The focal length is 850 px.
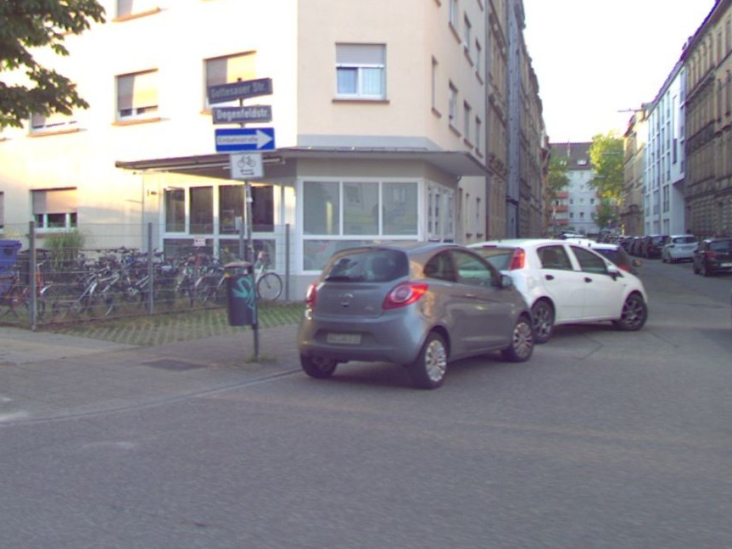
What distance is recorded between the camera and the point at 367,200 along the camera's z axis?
19.2 meters

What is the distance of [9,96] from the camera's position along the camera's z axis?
1091 centimetres

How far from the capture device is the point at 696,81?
63724 millimetres

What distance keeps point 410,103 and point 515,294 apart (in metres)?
9.48

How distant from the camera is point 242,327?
14.1 meters

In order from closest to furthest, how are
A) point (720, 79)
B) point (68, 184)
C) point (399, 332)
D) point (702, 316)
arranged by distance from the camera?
point (399, 332), point (702, 316), point (68, 184), point (720, 79)

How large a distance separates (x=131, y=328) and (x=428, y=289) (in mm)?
6779

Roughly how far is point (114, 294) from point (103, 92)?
9343 millimetres

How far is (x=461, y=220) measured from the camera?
88.7 feet

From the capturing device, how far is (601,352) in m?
12.0

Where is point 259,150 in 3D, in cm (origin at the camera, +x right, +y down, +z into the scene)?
(-133, -148, 1033)

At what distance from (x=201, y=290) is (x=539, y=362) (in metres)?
8.33

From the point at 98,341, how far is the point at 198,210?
39.1 ft

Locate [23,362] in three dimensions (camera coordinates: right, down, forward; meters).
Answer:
(-4.36, 1.10, 10.40)

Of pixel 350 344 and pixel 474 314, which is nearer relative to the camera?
pixel 350 344

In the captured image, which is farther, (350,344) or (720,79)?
(720,79)

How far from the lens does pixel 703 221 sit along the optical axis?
61.4 m

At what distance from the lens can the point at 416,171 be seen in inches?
762

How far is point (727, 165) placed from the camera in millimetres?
52368

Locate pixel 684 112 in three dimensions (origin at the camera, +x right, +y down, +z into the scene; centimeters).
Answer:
(2520, -1271, 7078)

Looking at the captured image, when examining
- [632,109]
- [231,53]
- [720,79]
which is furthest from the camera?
[720,79]

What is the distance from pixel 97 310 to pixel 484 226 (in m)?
22.3

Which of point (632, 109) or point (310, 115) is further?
point (632, 109)
